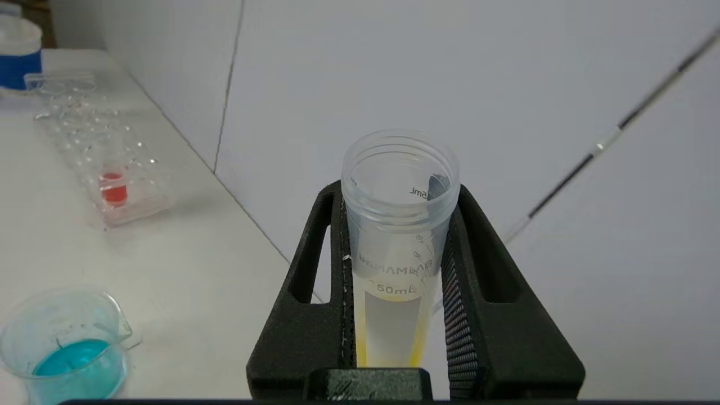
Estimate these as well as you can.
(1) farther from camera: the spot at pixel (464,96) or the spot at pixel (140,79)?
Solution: The spot at pixel (140,79) is deeper.
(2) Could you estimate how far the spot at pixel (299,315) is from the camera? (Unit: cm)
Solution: The spot at pixel (299,315) sits about 10.7 cm away.
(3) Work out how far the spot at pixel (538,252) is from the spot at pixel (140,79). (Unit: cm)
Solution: It's about 73.8 cm.
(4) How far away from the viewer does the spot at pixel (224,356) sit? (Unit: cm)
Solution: The camera is 42.5 cm from the spot at pixel (224,356).
